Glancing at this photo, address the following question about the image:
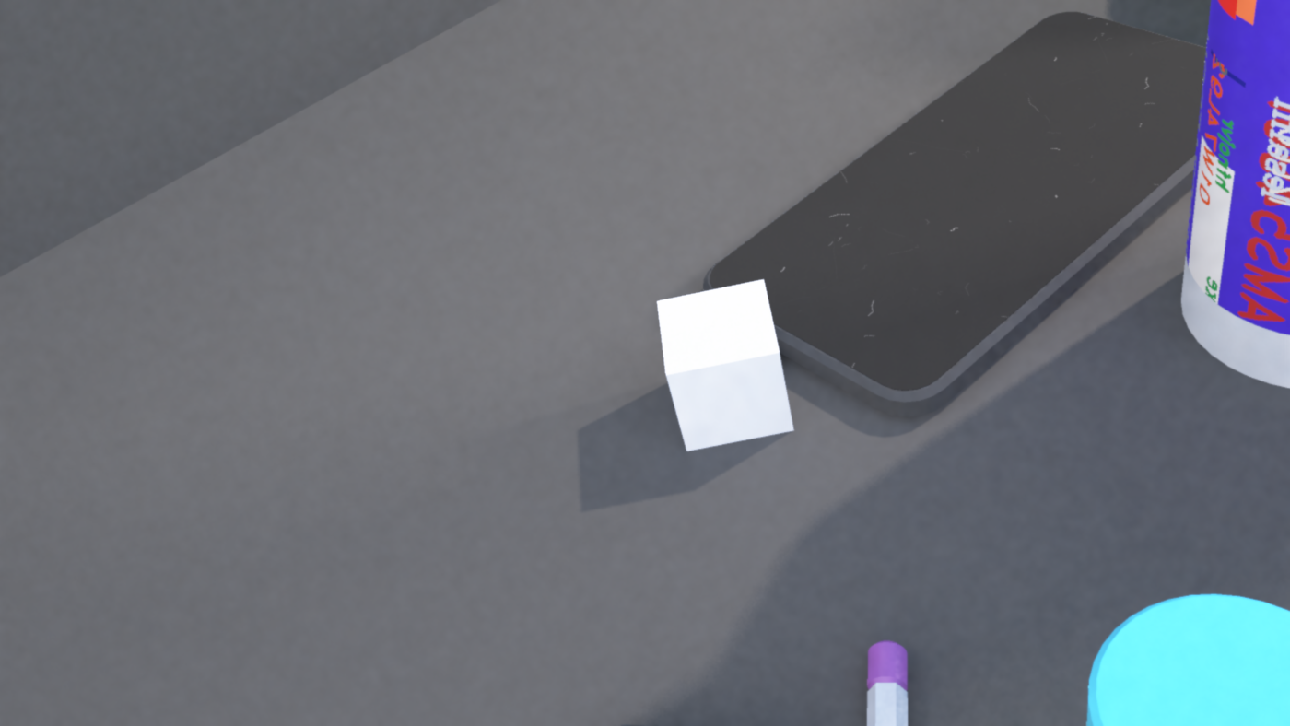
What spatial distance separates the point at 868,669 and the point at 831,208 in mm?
137

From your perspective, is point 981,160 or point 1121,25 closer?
point 981,160

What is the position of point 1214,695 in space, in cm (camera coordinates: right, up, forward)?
(7.3, -4.3, 16.6)

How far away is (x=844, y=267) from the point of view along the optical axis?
32.0 centimetres

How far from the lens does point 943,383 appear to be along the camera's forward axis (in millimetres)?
287

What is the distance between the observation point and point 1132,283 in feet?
1.01

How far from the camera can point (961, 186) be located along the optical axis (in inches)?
13.13

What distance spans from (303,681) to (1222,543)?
188mm

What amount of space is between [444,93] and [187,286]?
11.0cm

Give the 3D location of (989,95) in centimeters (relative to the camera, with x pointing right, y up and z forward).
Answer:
(9.6, 7.4, 36.0)

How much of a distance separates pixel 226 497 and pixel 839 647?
0.516 ft

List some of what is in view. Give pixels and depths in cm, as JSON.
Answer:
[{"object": "block", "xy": [724, 366], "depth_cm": 28.1}]

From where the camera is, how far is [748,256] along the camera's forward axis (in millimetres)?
331

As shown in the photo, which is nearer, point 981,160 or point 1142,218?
point 1142,218

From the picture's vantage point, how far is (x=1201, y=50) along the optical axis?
35.5cm

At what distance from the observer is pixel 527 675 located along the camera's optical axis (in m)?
0.26

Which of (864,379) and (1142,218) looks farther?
(1142,218)

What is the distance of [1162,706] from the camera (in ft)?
0.55
